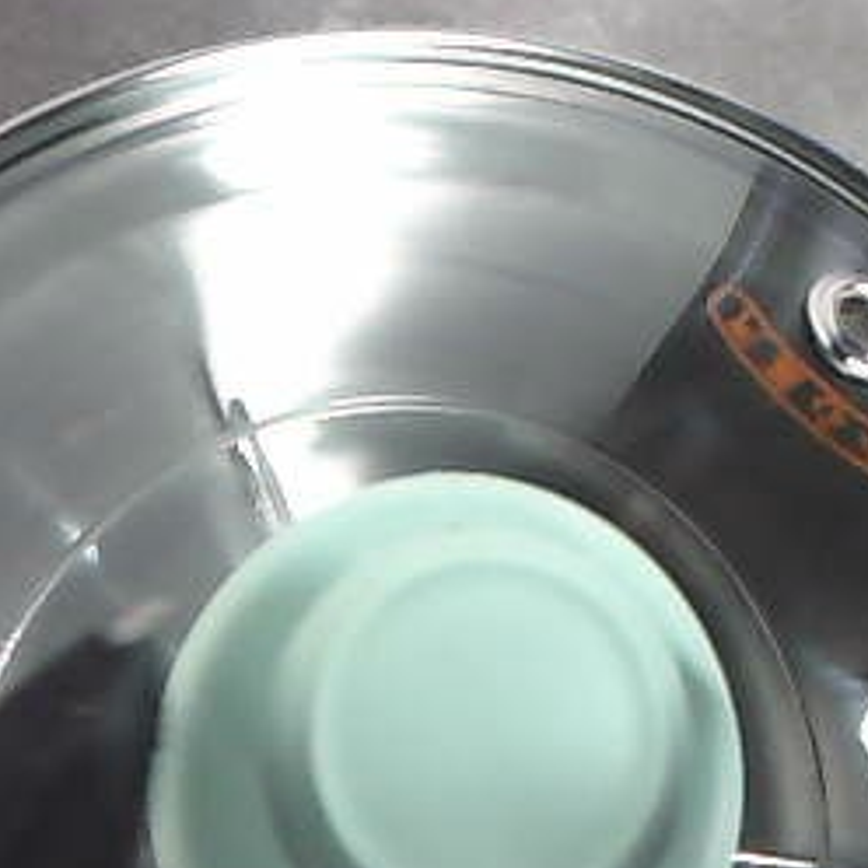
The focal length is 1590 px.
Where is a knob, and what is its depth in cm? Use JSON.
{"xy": [446, 778], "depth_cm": 10.9}
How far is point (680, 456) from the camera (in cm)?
20.9
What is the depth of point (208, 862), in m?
0.11
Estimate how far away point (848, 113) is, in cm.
34.7
